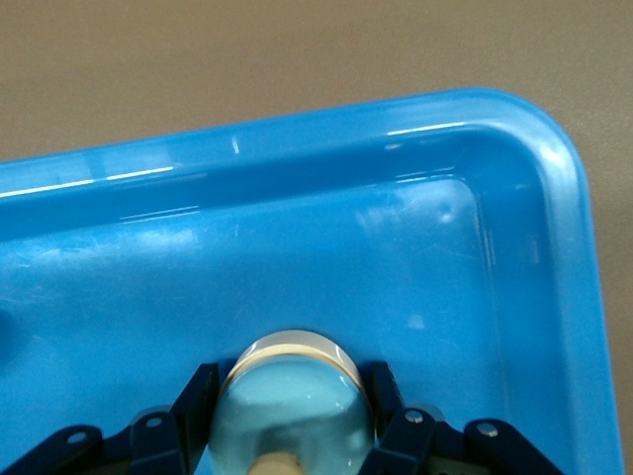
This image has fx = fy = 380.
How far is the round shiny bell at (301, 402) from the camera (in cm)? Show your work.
Real span ≈ 5.2 cm
Endpoints: (218, 402), (369, 402)
Apparent span = 369 − 218 = 151 px
Depth = focal length × real span ÷ apparent span = 380 × 5.2 ÷ 151 = 13.1 cm
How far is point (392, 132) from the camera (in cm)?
12.0
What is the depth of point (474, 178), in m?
0.144
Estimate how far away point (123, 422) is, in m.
0.161
